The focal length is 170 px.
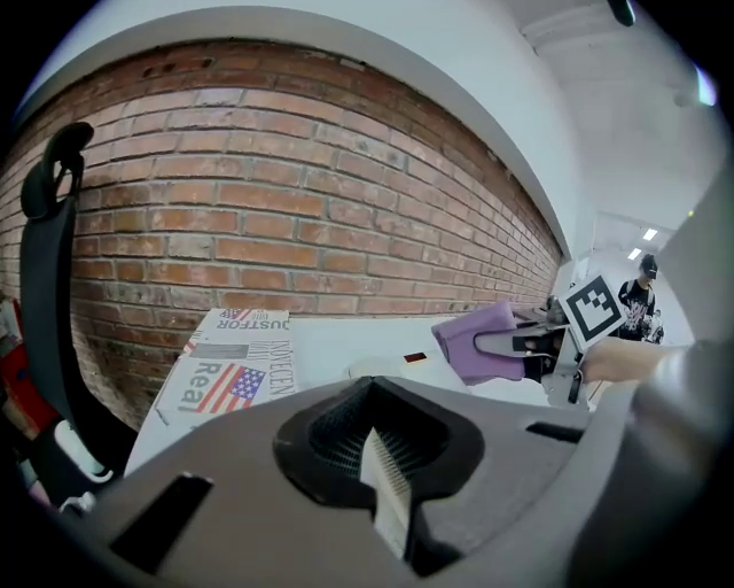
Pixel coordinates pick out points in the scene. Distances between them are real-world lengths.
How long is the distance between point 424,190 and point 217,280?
59.2 centimetres

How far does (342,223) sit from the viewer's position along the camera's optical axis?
0.396 meters

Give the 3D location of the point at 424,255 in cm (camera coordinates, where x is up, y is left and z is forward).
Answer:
(11.7, -17.8, 52.7)

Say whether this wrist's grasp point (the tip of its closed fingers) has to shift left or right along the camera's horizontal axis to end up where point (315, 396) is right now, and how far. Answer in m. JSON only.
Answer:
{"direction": "left", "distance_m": 0.035}

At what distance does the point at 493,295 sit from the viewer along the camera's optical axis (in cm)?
80.1

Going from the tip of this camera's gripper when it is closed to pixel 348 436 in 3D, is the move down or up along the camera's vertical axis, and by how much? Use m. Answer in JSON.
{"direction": "down", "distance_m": 0.019}

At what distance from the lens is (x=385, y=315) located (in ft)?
1.764

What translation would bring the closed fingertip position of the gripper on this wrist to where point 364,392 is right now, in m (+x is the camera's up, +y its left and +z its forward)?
(-0.004, 0.010, -0.018)

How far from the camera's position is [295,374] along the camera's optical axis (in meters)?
0.205

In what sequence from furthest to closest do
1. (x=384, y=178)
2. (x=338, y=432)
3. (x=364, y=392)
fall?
(x=384, y=178), (x=364, y=392), (x=338, y=432)

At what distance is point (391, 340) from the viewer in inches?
16.23

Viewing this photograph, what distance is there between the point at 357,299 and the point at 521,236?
100.7cm

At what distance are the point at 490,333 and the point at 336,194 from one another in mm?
408

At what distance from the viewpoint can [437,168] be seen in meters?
0.445

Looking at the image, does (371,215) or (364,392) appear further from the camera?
(371,215)

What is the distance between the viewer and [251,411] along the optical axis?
0.057 m

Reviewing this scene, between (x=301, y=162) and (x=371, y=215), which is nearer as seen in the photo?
(x=301, y=162)

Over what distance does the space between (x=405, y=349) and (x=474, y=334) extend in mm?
179

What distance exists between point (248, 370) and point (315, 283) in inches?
10.31

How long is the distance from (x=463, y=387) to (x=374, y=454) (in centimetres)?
14.8

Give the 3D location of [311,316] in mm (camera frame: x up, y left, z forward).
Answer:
(-62, 149, 438)

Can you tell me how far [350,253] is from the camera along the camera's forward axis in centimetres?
42.9

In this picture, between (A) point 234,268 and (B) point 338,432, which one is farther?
(A) point 234,268

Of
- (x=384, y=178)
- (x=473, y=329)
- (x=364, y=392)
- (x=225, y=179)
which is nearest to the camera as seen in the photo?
(x=364, y=392)

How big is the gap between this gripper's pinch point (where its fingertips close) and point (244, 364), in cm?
19.9

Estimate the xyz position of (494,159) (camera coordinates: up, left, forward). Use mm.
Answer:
(564, -533, 525)

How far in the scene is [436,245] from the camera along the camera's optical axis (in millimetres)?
533
